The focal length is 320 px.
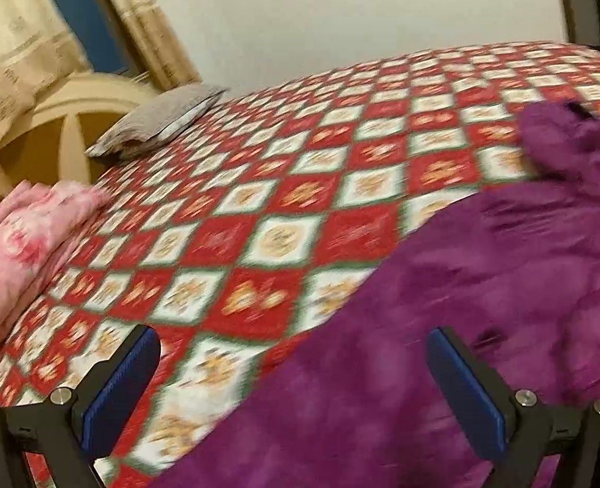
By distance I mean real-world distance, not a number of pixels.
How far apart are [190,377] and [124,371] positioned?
0.21 m

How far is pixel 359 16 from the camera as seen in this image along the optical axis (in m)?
1.56

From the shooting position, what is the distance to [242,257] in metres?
0.39

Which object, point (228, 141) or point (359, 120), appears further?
point (228, 141)

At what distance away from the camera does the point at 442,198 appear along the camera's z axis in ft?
1.09

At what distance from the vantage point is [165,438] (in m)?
0.22

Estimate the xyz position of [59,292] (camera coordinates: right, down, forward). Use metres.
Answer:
(-0.485, 0.102, 0.512)

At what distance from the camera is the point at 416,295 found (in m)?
0.23

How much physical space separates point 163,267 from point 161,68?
1.51 metres

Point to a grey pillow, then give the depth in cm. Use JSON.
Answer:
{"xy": [158, 125], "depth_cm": 105.8}

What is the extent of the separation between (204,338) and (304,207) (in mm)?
215

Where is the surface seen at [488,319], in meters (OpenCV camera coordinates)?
(0.126, 0.051, 0.184)

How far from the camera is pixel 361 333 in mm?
226

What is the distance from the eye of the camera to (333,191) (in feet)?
1.43

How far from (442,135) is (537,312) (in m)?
0.34

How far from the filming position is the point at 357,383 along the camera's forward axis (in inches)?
7.87

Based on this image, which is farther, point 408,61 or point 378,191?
point 408,61

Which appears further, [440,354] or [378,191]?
[378,191]

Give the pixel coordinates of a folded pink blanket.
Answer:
(12, 250)
